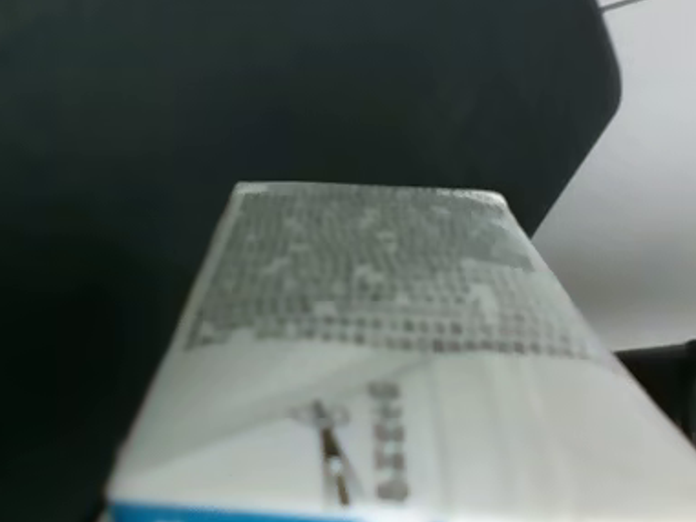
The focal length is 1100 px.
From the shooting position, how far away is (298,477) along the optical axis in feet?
0.230

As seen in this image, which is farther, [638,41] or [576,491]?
[638,41]

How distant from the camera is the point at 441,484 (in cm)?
7.0

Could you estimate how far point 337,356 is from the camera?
84mm

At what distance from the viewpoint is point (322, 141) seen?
500 mm

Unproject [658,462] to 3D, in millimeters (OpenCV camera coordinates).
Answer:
(21, 14, 76)

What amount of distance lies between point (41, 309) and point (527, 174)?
0.363 meters

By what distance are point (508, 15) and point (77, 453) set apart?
40.3 cm

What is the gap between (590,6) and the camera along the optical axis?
2.480 feet

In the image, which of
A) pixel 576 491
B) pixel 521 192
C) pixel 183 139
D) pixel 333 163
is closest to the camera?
pixel 576 491

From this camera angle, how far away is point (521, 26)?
67.0cm

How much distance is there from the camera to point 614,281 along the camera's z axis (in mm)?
893

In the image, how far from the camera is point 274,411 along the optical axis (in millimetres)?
76

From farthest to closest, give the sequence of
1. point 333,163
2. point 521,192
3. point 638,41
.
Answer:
1. point 638,41
2. point 521,192
3. point 333,163

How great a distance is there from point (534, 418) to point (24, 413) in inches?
11.86

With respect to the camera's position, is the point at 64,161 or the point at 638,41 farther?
the point at 638,41

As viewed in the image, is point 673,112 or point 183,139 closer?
point 183,139

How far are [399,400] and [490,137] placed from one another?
55.8 centimetres

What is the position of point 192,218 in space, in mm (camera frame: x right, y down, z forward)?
(-60, -17, 427)

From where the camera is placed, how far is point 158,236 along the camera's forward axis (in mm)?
410

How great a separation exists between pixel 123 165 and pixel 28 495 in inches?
4.83

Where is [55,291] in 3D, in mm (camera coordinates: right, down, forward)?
(-98, 10, 369)
